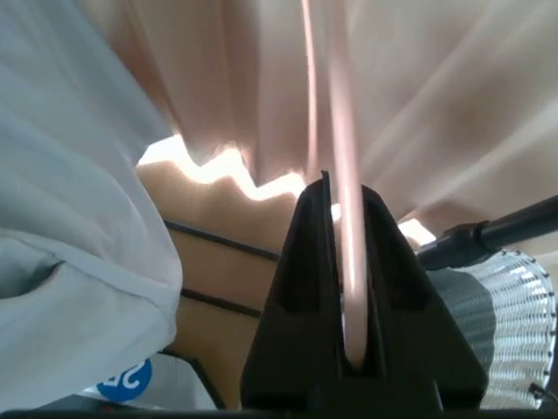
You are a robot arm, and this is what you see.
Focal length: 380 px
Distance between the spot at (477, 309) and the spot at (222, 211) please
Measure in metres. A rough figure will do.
0.68 meters.
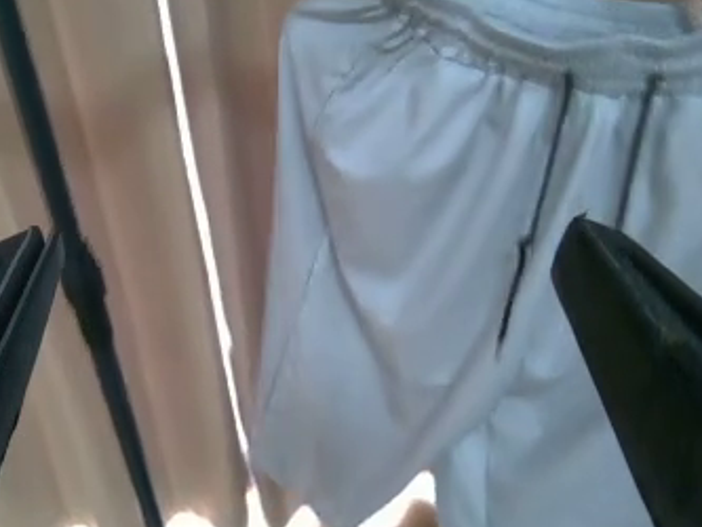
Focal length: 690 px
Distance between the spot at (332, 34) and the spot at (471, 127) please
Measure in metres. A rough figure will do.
0.11 meters.
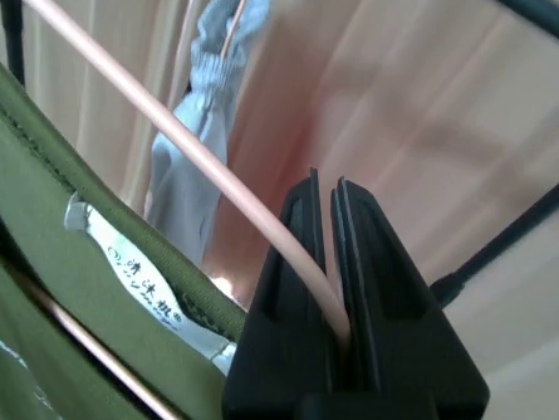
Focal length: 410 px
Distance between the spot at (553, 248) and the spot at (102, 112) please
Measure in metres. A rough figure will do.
1.00 meters.
